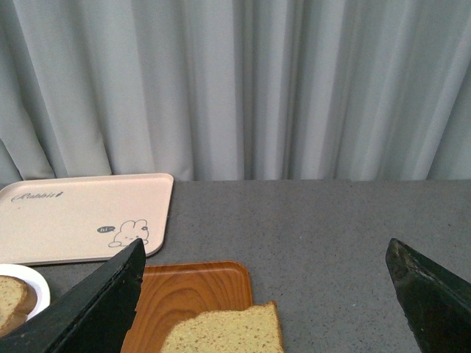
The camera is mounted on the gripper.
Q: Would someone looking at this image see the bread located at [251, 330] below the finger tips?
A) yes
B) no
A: A)
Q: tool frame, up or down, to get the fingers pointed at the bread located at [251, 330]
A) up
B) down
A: B)
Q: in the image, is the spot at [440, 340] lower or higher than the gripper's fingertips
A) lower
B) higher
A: A)
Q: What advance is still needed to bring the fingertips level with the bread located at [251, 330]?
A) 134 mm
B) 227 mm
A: A)
